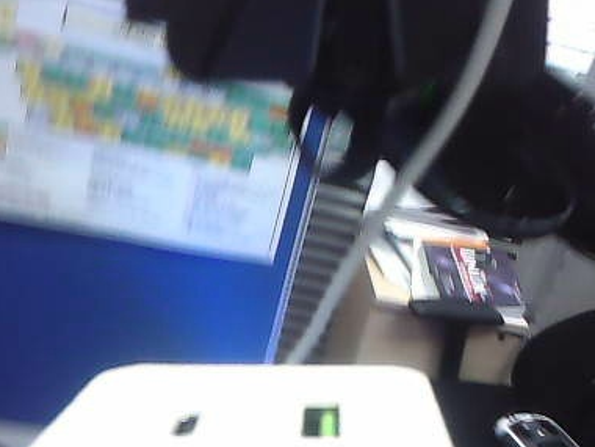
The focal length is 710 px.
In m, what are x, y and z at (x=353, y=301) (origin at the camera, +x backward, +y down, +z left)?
(-1.797, 0.200, -0.142)

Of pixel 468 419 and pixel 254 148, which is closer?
pixel 254 148

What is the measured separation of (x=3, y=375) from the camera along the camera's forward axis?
75.0 cm

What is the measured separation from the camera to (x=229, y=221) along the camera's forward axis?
71.2cm

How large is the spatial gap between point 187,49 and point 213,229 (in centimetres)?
57.4

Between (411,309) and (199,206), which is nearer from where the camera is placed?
(199,206)

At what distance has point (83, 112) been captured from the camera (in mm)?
664

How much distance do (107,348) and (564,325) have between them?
46.04 inches

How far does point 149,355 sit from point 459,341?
104.7 cm

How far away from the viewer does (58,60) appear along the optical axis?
648 millimetres

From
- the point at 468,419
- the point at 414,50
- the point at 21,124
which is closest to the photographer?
the point at 414,50

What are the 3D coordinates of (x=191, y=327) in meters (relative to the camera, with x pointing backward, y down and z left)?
(-0.749, 0.109, 0.111)

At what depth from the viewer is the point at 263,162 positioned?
2.276 ft

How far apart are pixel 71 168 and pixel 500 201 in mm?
507

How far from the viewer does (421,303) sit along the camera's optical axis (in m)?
1.611

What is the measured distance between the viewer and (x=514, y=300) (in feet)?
5.677

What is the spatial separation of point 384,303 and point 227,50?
151.3cm

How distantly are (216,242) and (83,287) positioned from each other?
0.463 feet

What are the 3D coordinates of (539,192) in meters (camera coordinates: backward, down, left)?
(-0.271, -0.012, -0.093)

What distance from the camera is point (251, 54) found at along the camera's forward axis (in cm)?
14.0

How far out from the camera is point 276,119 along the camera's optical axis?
68.1 cm

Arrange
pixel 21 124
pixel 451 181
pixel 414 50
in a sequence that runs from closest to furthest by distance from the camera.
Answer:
pixel 414 50, pixel 451 181, pixel 21 124

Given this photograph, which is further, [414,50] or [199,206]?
[199,206]
